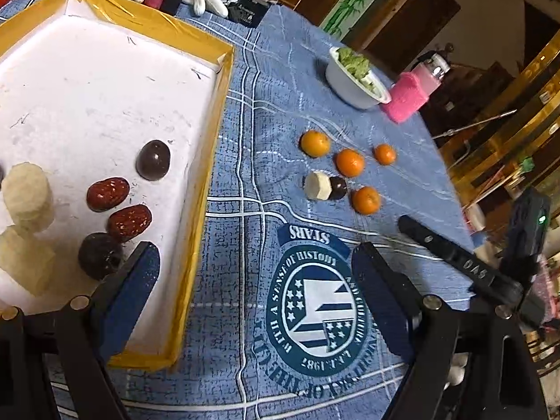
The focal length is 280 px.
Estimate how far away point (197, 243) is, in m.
0.15
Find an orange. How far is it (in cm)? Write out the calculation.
Position in the image: (350, 163)
Endpoints: (339, 152), (360, 173)
Apparent span = √((360 − 339)² + (173 − 152)²) = 30 px
True span ≈ 3.7 cm
Depth = focal length × true span / apparent span = 280 × 3.7 / 30 = 34.5 cm
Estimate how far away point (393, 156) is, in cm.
40.3
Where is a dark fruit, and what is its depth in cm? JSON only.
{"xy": [99, 254], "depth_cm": 13.0}
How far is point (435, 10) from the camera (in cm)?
342.6
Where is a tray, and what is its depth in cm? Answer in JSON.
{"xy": [86, 76], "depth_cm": 21.6}
